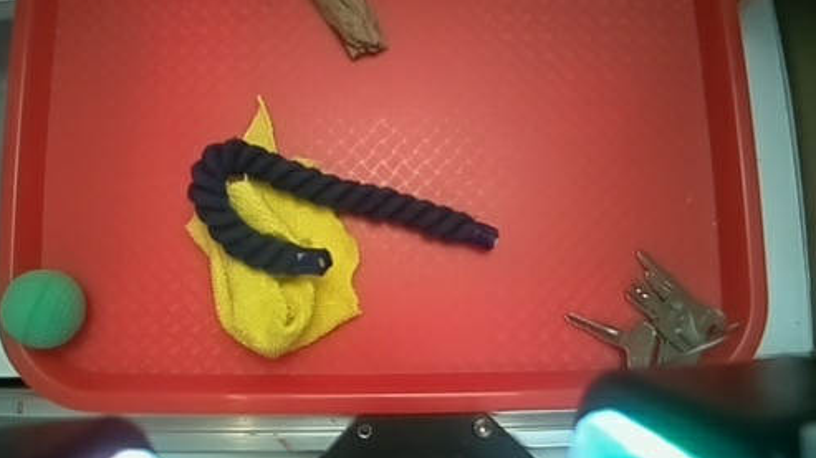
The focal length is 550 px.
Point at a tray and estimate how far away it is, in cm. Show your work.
Pixel: (555, 95)
Edges: (5, 143), (752, 143)
Size in pixels = 752 − 5 = 747 px
Real size ≈ 42.2 cm
Depth = focal length × real size ÷ size in pixels = 550 × 42.2 ÷ 747 = 31.1 cm
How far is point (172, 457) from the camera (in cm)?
29.9
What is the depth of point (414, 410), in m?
0.282
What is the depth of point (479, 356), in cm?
30.1
